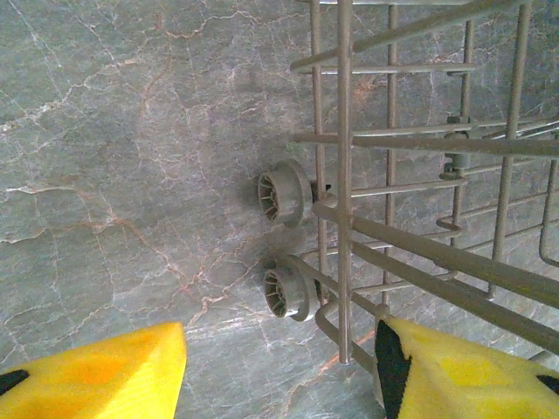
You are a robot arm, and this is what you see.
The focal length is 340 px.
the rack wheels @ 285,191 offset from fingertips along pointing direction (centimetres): 8.4
